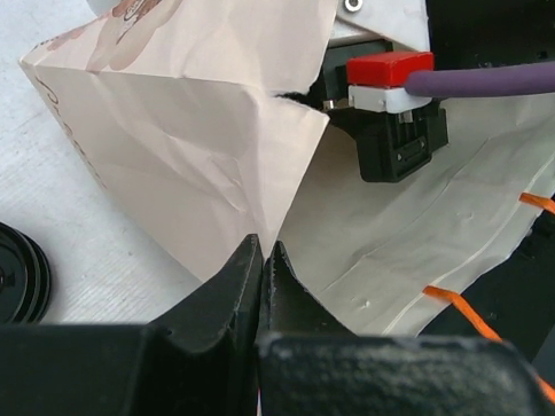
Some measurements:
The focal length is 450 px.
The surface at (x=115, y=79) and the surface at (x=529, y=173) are 19.4 cm apart.
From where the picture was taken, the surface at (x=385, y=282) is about 20.8 cm away.
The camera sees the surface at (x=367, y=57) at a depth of 13.1 cm.
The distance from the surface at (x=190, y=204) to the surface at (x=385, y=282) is 9.6 cm.
